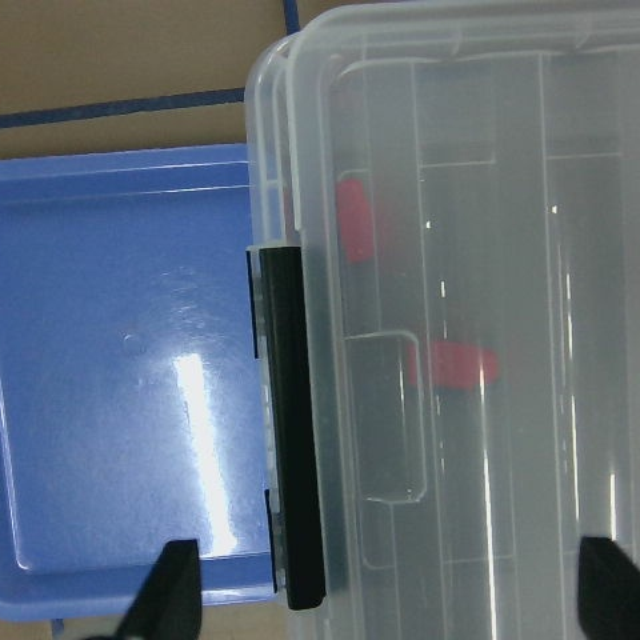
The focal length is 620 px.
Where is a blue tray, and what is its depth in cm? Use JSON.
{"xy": [99, 387], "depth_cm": 46.7}
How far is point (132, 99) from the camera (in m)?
0.458
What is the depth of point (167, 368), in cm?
46.8
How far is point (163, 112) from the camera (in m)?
0.459
